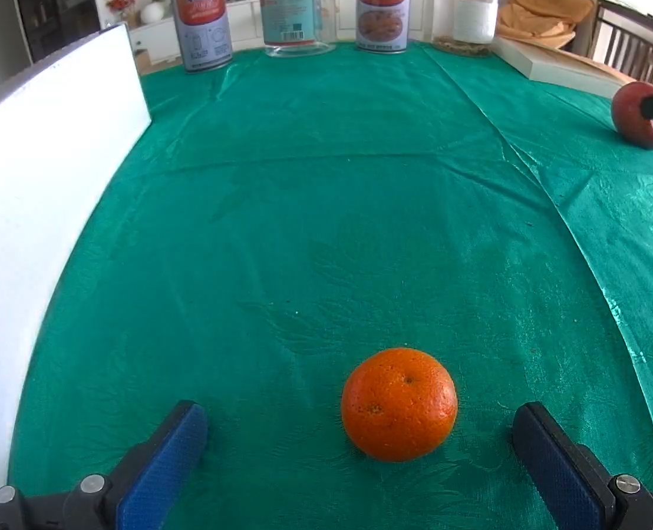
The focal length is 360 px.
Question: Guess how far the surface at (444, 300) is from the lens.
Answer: Around 5.4 inches.

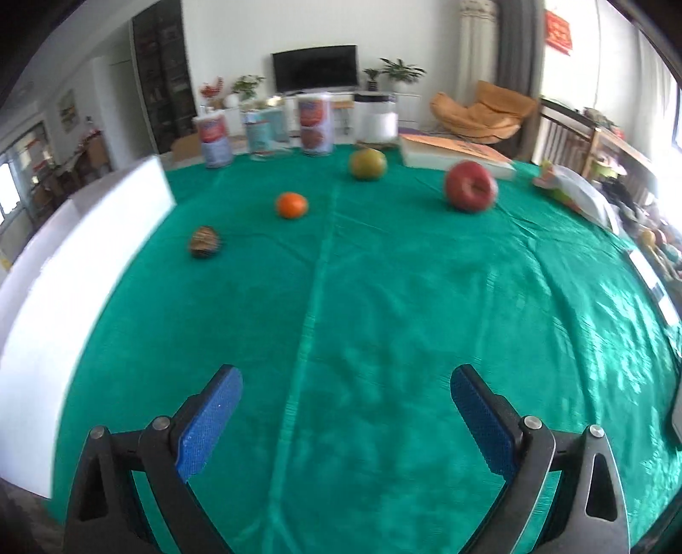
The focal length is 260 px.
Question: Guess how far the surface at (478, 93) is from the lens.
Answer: Around 62.0 inches.

